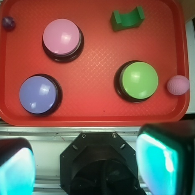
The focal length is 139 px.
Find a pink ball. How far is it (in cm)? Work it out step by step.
Location: (177, 85)
Opposite edges: (177, 75), (177, 95)
Size in the image = 95 - 75 = 20 px
Real size ≈ 4.1 cm
Distance = focal length × real size / size in the image = 139 × 4.1 / 20 = 28.5 cm
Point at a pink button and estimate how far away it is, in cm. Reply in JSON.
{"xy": [61, 37], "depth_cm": 26.5}
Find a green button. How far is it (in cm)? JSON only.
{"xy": [139, 79], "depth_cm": 26.6}
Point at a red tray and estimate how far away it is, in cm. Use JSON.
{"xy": [94, 112], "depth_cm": 29.8}
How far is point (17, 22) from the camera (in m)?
0.30
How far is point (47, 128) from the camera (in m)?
0.30
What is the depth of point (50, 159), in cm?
29.7
